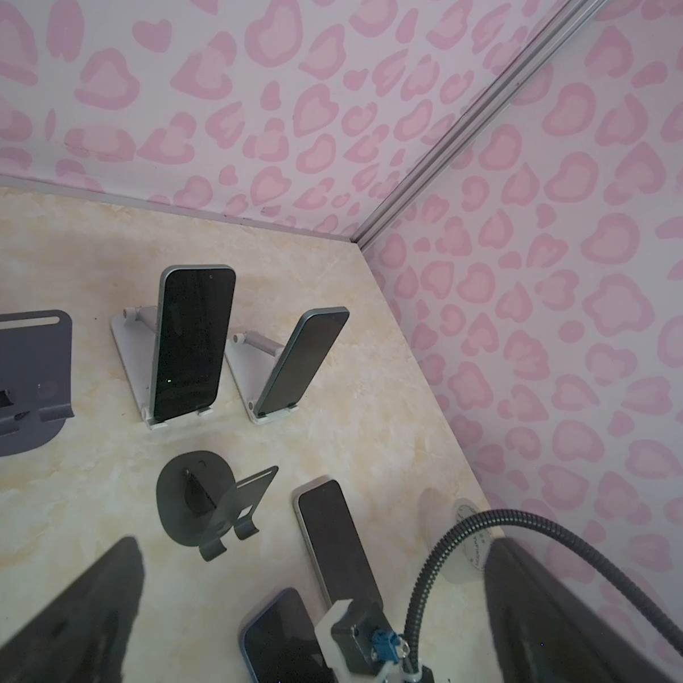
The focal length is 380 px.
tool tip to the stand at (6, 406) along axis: 16.3 cm
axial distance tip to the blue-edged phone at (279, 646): 13.1 cm
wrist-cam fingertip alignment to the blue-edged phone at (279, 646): 3.2 cm to the left / 30.4 cm down
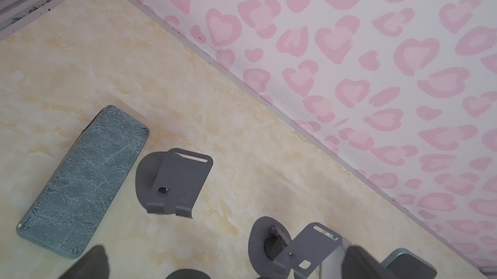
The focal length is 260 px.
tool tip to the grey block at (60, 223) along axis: 12.5 cm
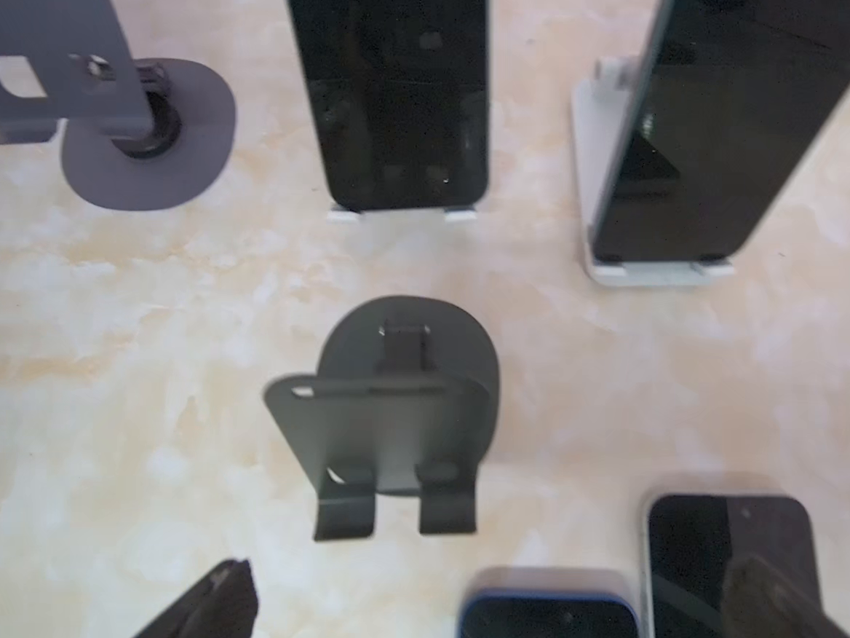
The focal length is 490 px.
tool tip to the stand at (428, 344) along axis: 12.7 cm
